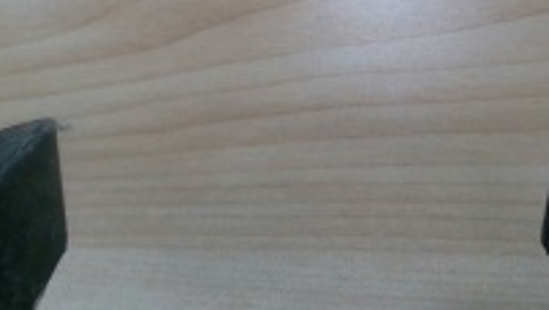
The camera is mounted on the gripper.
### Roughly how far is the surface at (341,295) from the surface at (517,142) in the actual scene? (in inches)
2.3

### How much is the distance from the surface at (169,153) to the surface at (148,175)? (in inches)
0.3

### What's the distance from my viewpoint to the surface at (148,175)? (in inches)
5.6

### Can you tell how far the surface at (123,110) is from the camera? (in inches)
6.2

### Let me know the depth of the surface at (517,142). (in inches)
5.7

